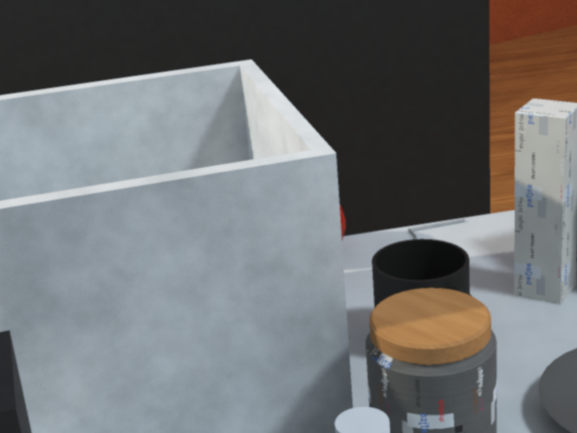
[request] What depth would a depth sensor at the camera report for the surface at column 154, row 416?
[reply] 75cm
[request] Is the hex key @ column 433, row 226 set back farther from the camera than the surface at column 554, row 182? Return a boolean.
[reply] true
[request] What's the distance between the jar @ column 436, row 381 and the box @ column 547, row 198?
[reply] 29cm
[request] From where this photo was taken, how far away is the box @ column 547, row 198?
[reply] 91cm
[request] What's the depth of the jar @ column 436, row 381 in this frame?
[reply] 68cm
